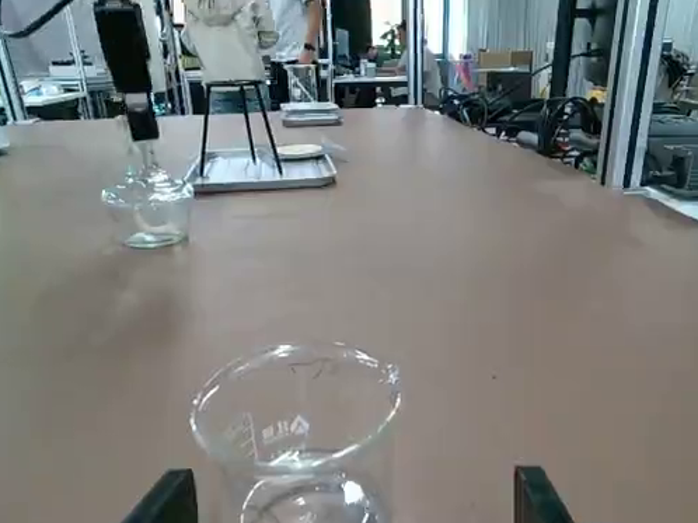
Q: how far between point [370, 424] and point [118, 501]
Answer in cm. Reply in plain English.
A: A string stretched from point [370, 424] to point [118, 501] would measure 10.5 cm.
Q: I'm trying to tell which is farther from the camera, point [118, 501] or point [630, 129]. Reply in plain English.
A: Of the pair point [118, 501] and point [630, 129], the one farther out is point [630, 129].
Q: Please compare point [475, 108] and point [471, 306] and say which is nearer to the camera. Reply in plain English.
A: Out of point [475, 108] and point [471, 306], closest to the camera is point [471, 306].
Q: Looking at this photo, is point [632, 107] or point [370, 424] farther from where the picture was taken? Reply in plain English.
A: For point [632, 107] versus point [370, 424], the deeper object is point [632, 107].
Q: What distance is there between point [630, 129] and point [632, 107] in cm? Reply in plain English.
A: distance from point [630, 129] to point [632, 107] is roughly 2.5 cm
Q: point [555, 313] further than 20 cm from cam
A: yes
